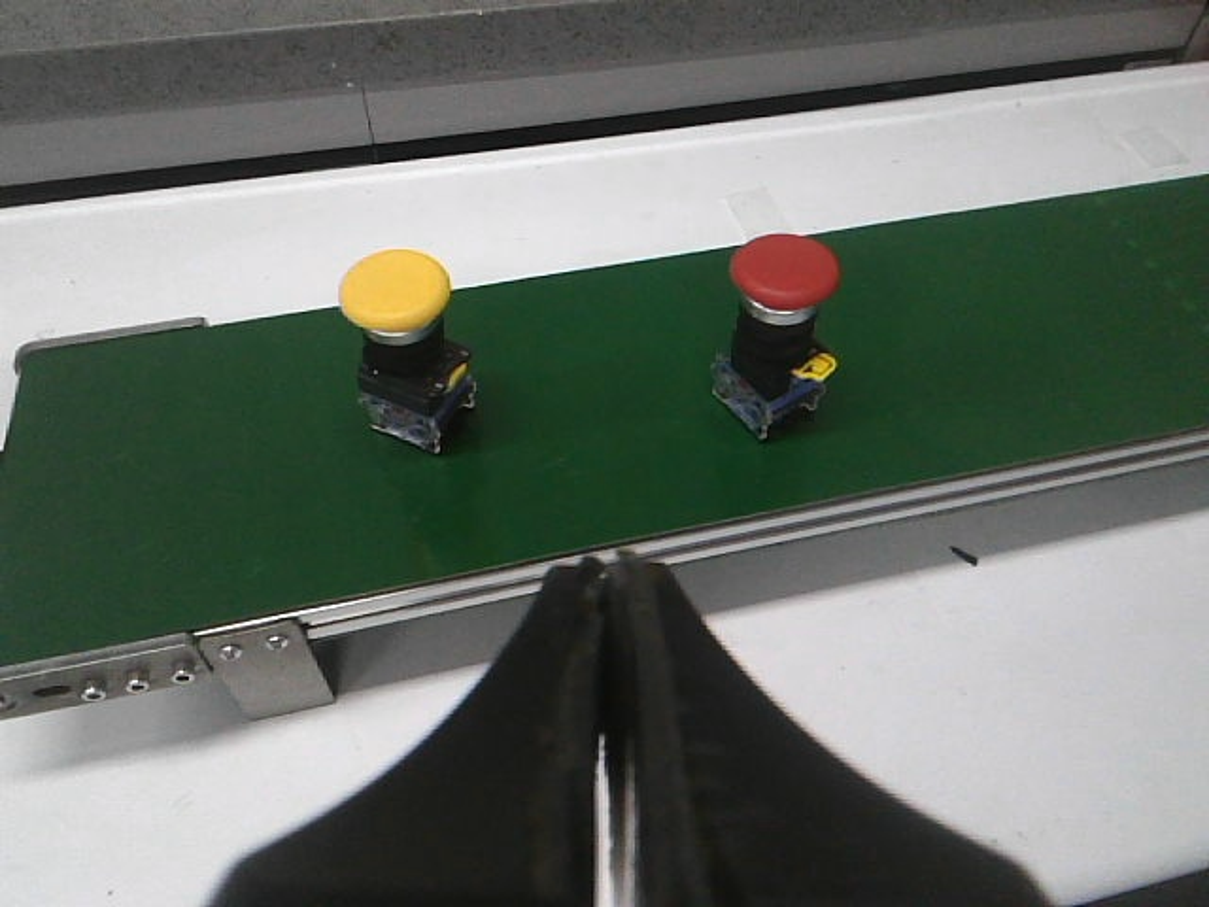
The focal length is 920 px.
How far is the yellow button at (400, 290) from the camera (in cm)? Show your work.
True size ≈ 3.7 cm
Opposite edges: (340, 290), (450, 290)
Apparent size = 450 - 340 = 110 px
Distance = focal length · true size / apparent size = 920 · 3.7 / 110 = 30.9 cm
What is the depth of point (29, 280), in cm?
52.4
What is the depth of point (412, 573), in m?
0.33
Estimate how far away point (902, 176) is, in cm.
59.9
